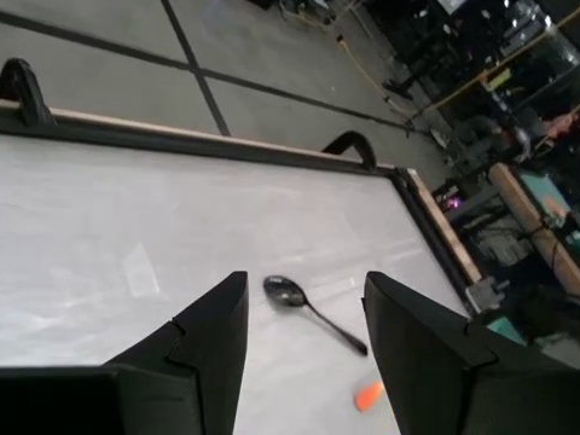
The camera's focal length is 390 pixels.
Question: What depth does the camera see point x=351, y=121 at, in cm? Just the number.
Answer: 336.5

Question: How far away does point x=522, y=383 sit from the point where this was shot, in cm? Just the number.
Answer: 5.0

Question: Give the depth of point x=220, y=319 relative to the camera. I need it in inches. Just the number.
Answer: 3.0

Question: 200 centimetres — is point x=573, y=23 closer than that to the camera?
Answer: No.

